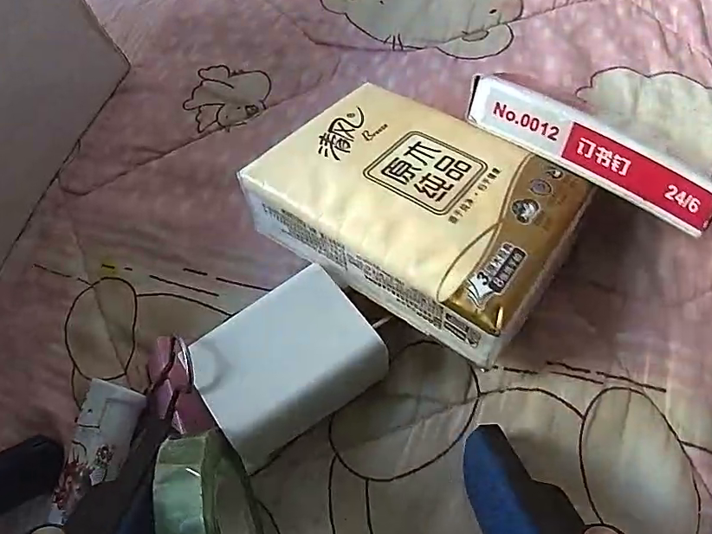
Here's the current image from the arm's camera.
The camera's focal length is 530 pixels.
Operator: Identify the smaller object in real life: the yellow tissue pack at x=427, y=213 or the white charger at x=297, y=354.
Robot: white charger
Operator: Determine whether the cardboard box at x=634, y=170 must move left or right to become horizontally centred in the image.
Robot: left
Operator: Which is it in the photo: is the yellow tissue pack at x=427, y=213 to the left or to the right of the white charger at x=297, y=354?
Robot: right
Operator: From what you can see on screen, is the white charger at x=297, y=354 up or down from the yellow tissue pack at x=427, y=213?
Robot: down
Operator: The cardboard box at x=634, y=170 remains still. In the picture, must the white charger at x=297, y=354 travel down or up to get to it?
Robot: up
